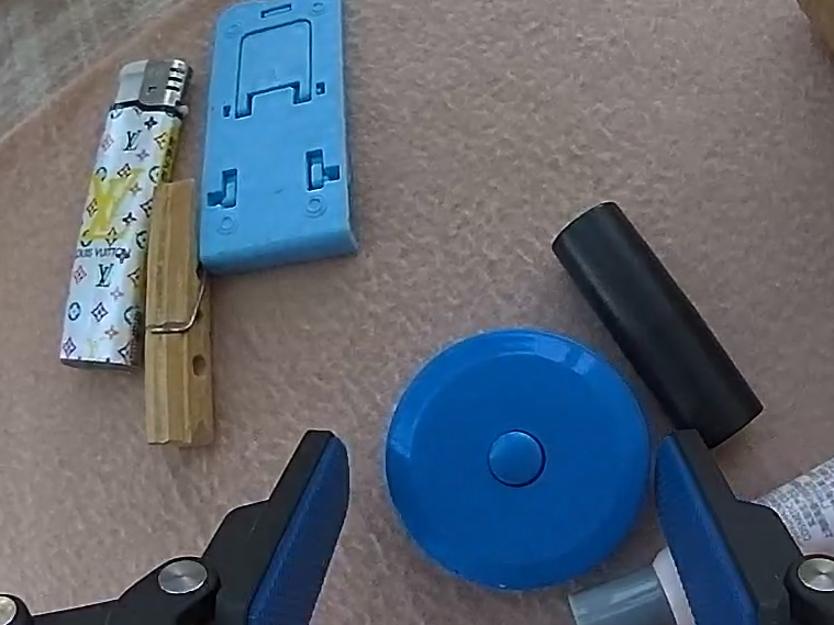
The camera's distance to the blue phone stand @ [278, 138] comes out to 150 mm.
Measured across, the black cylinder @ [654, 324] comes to 16 mm.
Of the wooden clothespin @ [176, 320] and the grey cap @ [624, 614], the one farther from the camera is the wooden clothespin.
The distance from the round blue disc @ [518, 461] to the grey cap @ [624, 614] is 34 mm.
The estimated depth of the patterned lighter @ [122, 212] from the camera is 144 mm.
